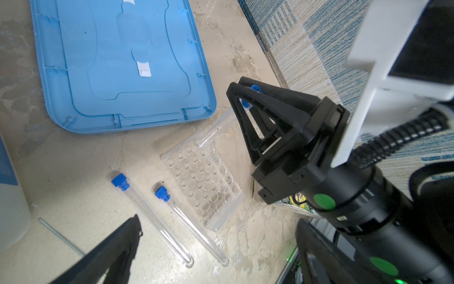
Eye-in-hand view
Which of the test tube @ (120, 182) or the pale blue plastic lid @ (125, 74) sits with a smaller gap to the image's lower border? the test tube
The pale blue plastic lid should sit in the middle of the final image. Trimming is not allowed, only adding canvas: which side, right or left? left
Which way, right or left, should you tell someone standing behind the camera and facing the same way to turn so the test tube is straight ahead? left
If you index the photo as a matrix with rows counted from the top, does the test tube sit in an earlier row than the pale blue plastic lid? no
